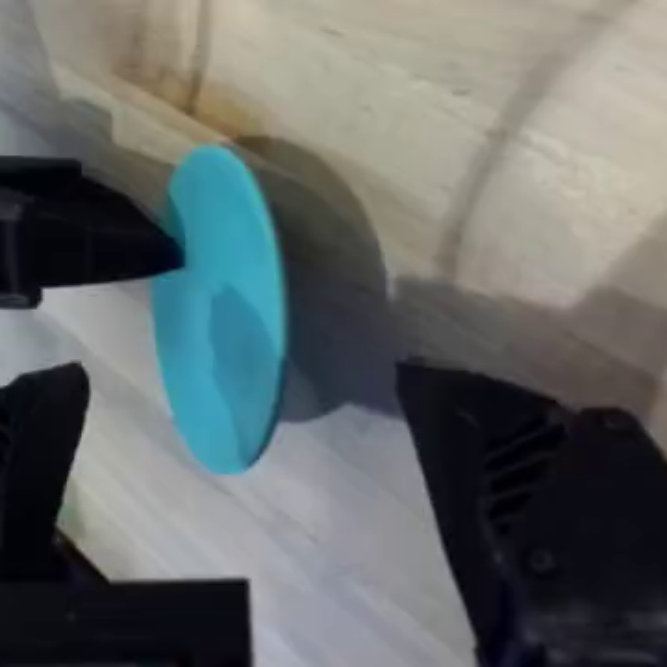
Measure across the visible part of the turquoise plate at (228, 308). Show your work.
Real size ≈ 11.3 cm
Opposite edges: (218, 145), (218, 473)
Apparent size = 473 - 145 = 328 px
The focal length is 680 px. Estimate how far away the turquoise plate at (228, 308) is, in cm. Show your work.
Depth = focal length × real size / apparent size = 680 × 11.3 / 328 = 23.4 cm
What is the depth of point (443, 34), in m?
0.188
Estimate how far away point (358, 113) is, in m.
0.212
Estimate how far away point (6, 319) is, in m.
0.388
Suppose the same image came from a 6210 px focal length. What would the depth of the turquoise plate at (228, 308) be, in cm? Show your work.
Depth = focal length × real size / apparent size = 6210 × 11.3 / 328 = 213.9 cm
